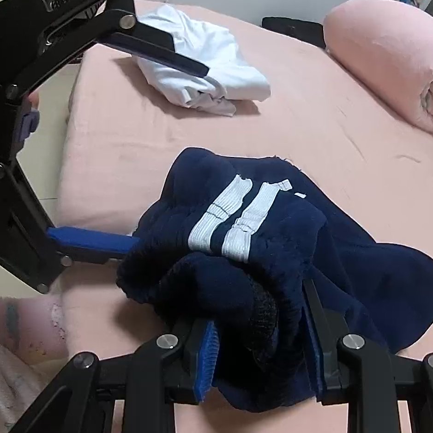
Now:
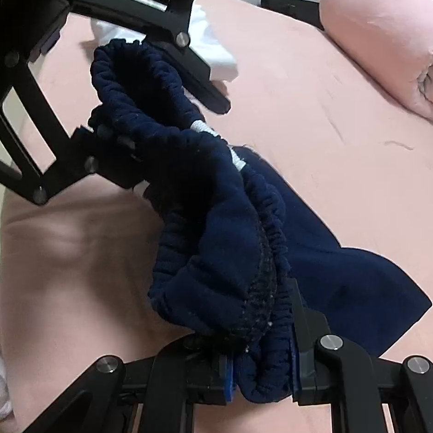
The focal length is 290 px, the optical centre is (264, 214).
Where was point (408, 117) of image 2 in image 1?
[413, 132]
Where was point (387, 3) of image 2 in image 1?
[388, 23]
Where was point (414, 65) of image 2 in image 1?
[417, 81]
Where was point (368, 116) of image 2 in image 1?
[379, 133]
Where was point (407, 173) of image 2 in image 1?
[419, 184]
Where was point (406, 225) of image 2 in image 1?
[424, 229]
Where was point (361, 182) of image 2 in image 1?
[382, 192]
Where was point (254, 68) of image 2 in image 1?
[275, 90]
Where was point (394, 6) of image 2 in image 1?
[395, 26]
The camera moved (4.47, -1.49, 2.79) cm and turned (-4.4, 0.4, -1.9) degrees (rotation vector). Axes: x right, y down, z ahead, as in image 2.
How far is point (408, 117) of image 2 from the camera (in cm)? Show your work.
In image 1: (413, 132)
Lens distortion: too large to triangulate
Estimated depth ≈ 79.1 cm
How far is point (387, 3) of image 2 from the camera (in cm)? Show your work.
In image 1: (388, 23)
Lens distortion: too large to triangulate
Estimated depth ≈ 69.6 cm
